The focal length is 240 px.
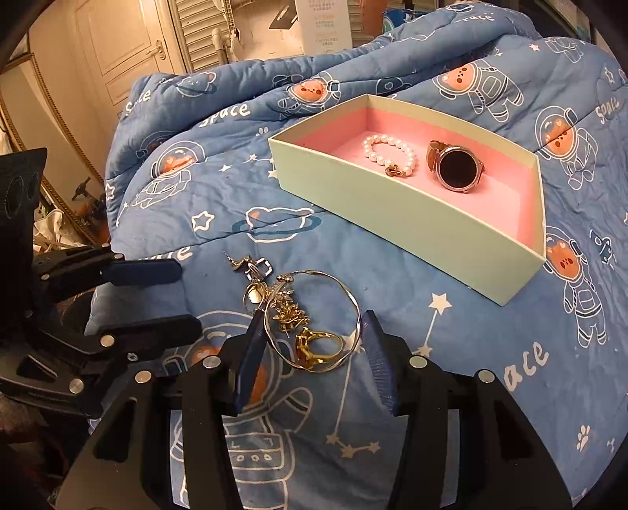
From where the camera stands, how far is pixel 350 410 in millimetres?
96

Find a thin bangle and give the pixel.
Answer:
(355,314)

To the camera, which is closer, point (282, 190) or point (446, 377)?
point (446, 377)

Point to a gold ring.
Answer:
[320, 345]

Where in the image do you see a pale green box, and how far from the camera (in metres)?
(397,212), 0.133 metres

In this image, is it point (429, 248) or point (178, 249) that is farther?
point (178, 249)

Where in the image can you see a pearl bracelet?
(389, 151)

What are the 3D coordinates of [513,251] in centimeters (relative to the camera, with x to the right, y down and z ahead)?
(9.9, -0.1, 8.9)

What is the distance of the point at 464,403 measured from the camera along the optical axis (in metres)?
0.06

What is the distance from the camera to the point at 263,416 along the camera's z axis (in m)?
0.10

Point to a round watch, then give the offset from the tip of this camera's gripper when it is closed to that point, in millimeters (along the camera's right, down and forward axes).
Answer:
(457, 169), offset (120, -107, 39)

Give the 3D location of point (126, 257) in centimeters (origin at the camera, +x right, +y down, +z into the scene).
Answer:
(-16.3, 0.4, 16.4)

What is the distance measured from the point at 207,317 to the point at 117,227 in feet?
0.58

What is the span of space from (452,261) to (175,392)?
0.488ft

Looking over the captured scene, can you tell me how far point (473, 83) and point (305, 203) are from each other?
246 mm

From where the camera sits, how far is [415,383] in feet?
0.22

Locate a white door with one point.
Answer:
[118, 51]

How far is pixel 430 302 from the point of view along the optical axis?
0.13 meters

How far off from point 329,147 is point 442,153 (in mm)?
112

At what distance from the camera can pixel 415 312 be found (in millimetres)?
124

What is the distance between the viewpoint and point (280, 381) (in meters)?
0.11

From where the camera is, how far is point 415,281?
13.6cm

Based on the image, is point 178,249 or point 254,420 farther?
point 178,249
